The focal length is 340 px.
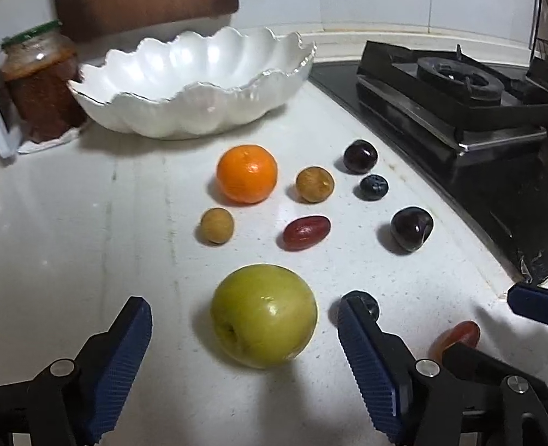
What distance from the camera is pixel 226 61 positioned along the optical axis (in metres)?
0.450

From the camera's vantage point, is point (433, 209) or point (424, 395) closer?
point (424, 395)

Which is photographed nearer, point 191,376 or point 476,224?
point 191,376

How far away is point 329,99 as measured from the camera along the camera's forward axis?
15.39 inches

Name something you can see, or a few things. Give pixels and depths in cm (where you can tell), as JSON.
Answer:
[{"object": "empty white scalloped bowl", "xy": [194, 62], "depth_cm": 44.8}, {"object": "small red tomato", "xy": [458, 335]}, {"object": "black gas stove", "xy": [494, 128], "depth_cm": 28.3}, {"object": "red sauce jar", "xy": [43, 84], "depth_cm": 29.3}, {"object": "green apple", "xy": [263, 316], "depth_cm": 13.4}]

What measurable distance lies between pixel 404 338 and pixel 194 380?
111 mm

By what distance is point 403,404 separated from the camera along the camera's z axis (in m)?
0.065

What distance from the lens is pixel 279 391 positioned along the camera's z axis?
146 mm

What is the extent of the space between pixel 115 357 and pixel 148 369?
9.0 centimetres

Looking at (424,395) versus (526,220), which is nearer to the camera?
(424,395)

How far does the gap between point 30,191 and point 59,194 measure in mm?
46

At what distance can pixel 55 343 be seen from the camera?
15.8cm

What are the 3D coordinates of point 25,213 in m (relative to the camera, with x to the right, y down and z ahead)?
(-0.227, -0.007, 0.247)

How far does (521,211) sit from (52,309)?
0.358 metres

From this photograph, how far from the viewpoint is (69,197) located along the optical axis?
0.262 m

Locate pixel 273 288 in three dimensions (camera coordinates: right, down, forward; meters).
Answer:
(0.000, 0.028, 0.142)

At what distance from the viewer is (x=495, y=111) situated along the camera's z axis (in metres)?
0.273

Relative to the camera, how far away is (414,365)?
0.248ft
